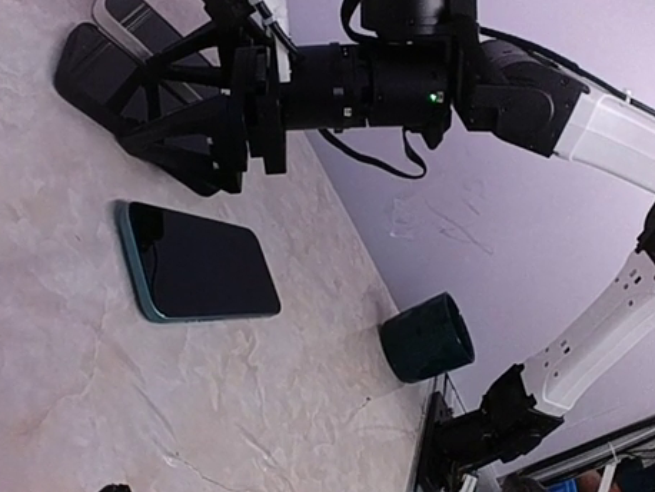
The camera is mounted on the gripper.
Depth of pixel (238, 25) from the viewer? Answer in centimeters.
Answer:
Looking through the camera, pixel (238, 25) is about 26.1 cm away.
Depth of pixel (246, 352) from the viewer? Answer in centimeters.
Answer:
Looking through the camera, pixel (246, 352) is about 32.4 cm away.
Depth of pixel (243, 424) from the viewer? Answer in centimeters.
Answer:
Looking through the camera, pixel (243, 424) is about 28.5 cm away.
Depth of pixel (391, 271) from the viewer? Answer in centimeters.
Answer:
Looking through the camera, pixel (391, 271) is about 76.0 cm away.
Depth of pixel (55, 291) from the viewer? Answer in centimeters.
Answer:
Looking through the camera, pixel (55, 291) is about 20.6 cm away.
